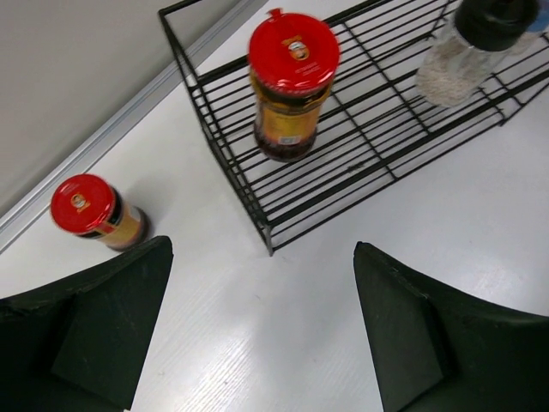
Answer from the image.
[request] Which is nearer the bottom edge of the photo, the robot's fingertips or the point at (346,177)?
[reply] the robot's fingertips
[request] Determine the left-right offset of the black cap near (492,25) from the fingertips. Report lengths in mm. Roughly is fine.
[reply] right 188 mm
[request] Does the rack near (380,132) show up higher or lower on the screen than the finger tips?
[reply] higher
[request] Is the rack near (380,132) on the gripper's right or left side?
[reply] right
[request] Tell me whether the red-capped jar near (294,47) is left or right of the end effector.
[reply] right
